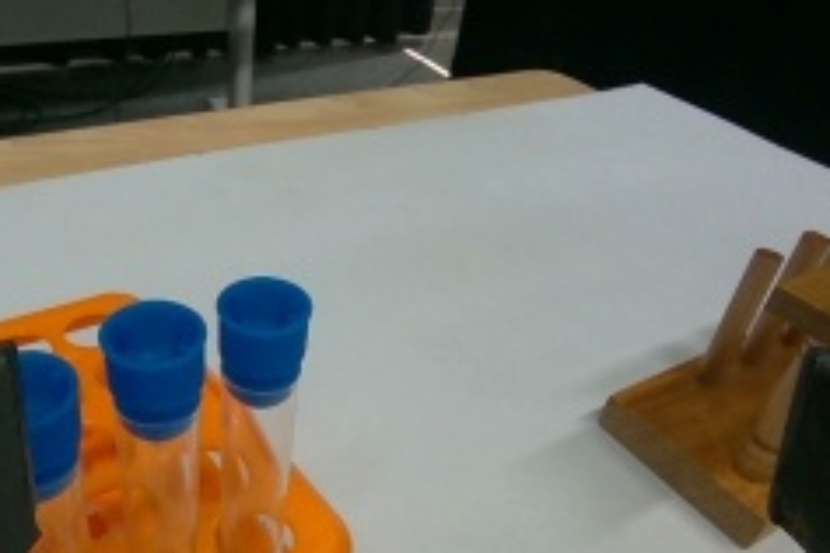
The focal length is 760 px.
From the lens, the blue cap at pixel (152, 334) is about 121 mm away.
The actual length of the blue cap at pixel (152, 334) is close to 22 mm.
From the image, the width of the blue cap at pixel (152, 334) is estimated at 14 mm.
